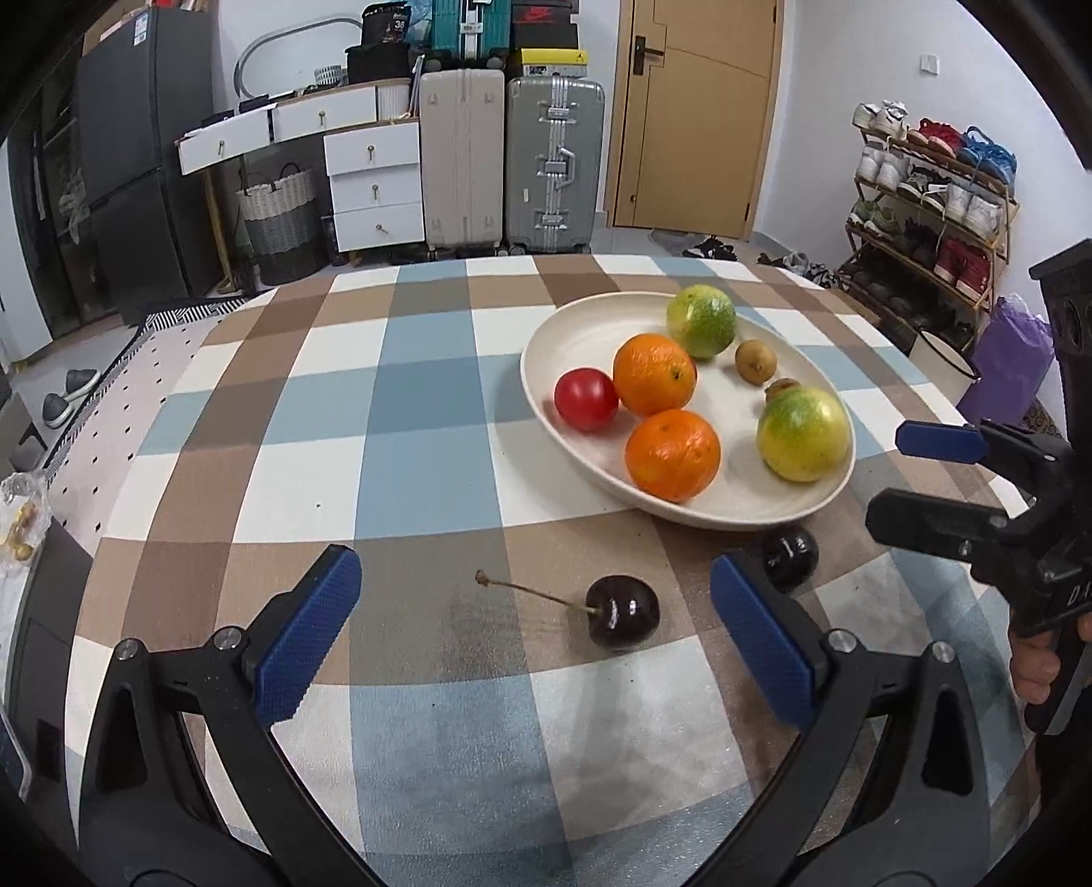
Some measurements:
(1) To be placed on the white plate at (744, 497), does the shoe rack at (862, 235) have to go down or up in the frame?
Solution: down
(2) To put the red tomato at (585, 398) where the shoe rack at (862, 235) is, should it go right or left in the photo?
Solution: right
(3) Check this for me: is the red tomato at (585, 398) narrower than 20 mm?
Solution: no
